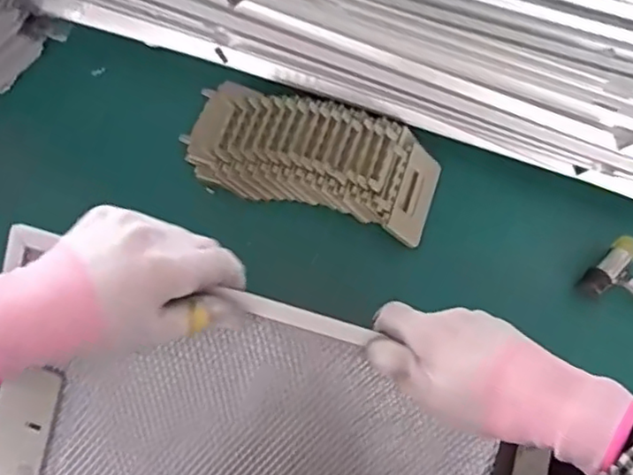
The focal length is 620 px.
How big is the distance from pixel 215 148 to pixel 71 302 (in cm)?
24.3

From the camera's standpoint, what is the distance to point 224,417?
416 mm

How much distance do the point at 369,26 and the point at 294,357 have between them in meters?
0.31

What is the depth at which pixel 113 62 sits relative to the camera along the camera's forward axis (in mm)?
656

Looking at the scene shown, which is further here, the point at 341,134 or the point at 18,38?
the point at 18,38

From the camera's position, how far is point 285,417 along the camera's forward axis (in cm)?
41.0

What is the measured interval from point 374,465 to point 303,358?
8.9 centimetres

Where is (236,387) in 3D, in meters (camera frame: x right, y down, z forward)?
(-0.053, 0.102, 0.408)

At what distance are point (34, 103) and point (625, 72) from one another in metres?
0.56

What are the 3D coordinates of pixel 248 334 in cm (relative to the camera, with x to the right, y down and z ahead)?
(-4.3, 6.4, 39.3)

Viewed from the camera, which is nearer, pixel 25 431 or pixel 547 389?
pixel 547 389

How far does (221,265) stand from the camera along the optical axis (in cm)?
38.8

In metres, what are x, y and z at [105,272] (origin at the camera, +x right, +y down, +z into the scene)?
(-0.117, 0.021, 0.351)

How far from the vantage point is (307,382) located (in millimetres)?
401

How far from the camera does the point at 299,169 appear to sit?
551 mm

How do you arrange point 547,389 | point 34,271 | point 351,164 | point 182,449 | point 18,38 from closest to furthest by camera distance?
point 547,389, point 34,271, point 182,449, point 351,164, point 18,38

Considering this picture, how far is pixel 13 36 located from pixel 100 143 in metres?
0.12

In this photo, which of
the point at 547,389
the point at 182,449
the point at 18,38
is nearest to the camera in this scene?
the point at 547,389

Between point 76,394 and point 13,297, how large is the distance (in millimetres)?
98

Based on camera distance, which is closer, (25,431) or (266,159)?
(25,431)

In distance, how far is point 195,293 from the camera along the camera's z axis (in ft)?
1.24

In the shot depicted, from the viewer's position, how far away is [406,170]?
1.825 feet

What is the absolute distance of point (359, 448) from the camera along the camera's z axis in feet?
1.32
